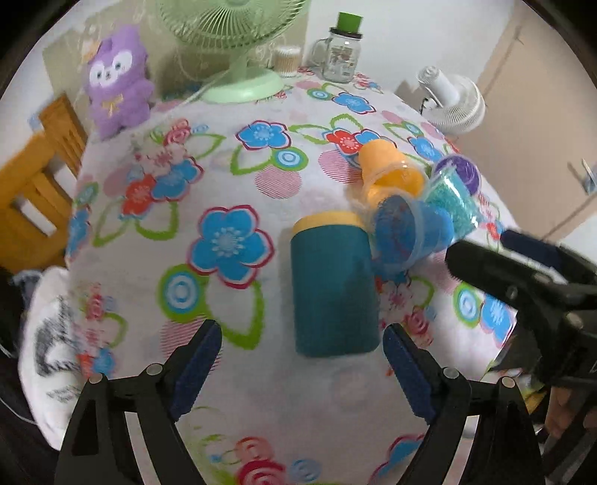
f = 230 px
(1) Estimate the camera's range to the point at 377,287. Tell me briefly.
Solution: Somewhere near 21.8cm.
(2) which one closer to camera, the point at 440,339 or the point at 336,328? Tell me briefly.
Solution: The nearer one is the point at 336,328.
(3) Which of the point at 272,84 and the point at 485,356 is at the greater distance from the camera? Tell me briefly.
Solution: The point at 272,84, I'd say.
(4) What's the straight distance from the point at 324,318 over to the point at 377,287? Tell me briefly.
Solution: Estimated: 8.4cm.
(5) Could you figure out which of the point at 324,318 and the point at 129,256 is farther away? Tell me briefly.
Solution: The more distant is the point at 129,256.
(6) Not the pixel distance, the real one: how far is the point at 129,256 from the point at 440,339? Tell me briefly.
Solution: Just about 34.7cm.
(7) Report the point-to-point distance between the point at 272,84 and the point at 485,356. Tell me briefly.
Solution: Straight line: 56.3cm.
